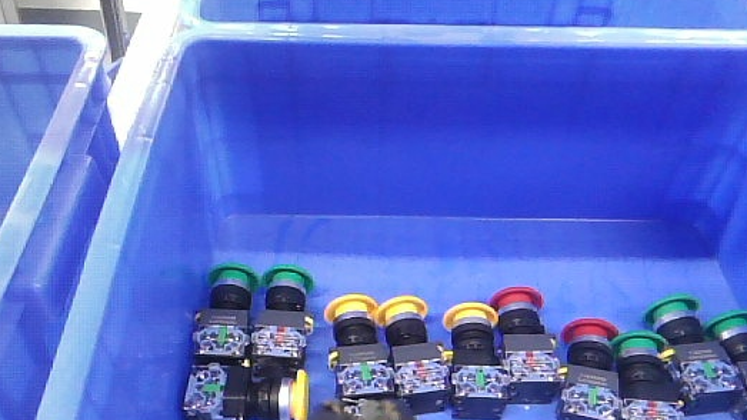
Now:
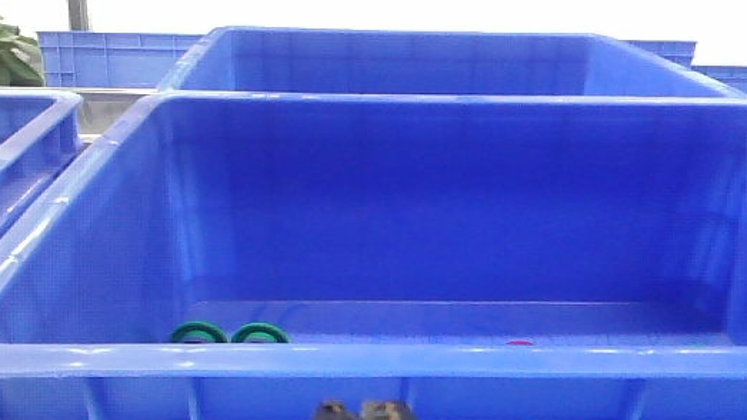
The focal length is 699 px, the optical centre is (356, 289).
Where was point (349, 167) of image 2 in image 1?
[370, 103]
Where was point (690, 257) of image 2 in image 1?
[698, 183]
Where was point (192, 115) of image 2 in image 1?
[215, 55]
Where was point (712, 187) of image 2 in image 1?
[730, 124]
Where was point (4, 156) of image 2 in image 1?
[51, 158]
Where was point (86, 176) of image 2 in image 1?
[130, 197]
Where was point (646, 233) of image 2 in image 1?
[658, 162]
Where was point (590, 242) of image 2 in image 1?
[603, 169]
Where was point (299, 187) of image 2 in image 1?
[321, 120]
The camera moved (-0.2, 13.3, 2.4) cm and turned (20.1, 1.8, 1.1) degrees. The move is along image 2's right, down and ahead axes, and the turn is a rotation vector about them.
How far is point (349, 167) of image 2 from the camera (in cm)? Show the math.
In image 1: (370, 103)
Lens distortion: small
Corrected for the turn = (370, 103) rotated by (-20.1, -1.8, -1.1) degrees = (347, 353)
Disparity in y = 353 - 167 = 186 px
Pixels from centre = 353 - 289 = 64 px
Depth = (focal length * move down - pixels from centre * move ahead) / disparity = (699 * 13.3 - 64 * 2.4) / 186 = (9296.7 - 153.6) / 186 = 9143.1 / 186 = 49.2 cm
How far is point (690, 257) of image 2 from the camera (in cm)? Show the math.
In image 1: (698, 183)
Lens distortion: small
Corrected for the turn = (698, 183) rotated by (-20.1, -1.8, -1.1) degrees = (674, 424)
Disparity in y = 424 - 257 = 167 px
Pixels from centre = 424 - 289 = 135 px
Depth = (focal length * move down - pixels from centre * move ahead) / disparity = (699 * 13.3 - 135 * 2.4) / 167 = (9296.7 - 324) / 167 = 8972.7 / 167 = 53.7 cm
